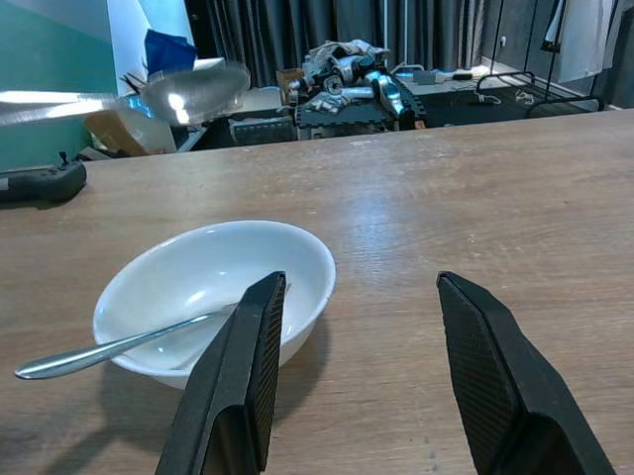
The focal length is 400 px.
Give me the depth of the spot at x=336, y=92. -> 1.696 meters
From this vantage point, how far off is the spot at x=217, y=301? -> 0.303 meters
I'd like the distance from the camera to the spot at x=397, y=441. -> 0.205 meters
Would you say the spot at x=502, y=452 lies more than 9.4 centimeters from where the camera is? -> no
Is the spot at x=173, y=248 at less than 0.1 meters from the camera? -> no
